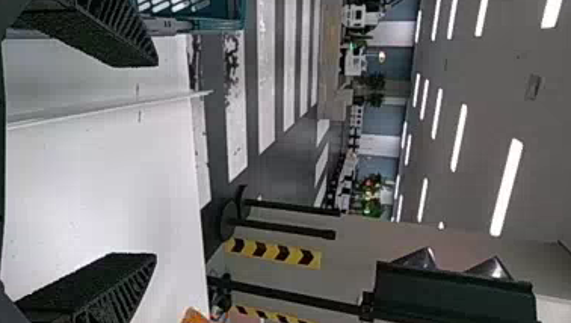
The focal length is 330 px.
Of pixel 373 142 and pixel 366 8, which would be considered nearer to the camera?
pixel 366 8

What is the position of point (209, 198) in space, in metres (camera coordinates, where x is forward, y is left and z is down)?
(2.357, 0.552, 0.267)

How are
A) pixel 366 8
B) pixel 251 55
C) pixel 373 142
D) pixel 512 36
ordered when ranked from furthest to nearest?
pixel 373 142
pixel 366 8
pixel 512 36
pixel 251 55

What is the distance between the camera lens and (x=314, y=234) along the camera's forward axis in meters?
2.45

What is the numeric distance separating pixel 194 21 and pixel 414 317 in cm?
173.1

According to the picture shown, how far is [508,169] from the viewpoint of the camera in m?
3.81

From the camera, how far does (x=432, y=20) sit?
9.99 metres

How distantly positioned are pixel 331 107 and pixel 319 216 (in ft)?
12.97

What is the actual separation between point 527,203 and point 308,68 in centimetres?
351.0

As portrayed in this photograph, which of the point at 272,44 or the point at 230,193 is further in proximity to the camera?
the point at 272,44

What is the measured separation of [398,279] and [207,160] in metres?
1.41

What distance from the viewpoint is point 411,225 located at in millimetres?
3065

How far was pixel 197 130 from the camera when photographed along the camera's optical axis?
82.70 inches

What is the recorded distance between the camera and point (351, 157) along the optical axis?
1353.8 cm

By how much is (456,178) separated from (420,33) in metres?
8.44

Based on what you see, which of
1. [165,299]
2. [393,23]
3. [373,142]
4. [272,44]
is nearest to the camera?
[165,299]

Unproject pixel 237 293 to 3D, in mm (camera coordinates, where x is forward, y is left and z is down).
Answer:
(2812, 411, 1140)

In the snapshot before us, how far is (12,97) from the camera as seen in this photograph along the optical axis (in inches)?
12.06

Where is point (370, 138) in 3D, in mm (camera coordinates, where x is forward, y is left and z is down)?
(14710, -3800, -1049)

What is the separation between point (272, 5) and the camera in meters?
3.29

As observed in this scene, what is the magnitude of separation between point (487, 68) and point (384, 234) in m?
3.65

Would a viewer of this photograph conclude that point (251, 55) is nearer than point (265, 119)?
Yes

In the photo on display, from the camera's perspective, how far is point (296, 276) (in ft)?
8.60
